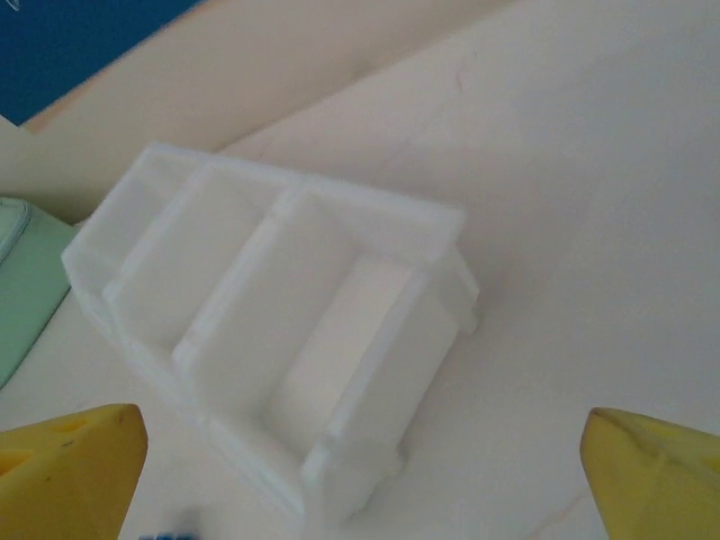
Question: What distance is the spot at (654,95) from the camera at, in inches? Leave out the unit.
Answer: 11.1

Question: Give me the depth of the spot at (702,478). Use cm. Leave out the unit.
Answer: 6.3

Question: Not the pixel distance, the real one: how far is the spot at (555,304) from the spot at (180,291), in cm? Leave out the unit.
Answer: 28.5

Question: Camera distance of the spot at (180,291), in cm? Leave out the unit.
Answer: 36.7

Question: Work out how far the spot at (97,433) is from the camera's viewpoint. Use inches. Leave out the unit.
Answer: 3.1

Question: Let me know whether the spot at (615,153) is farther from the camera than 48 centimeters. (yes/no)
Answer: No.

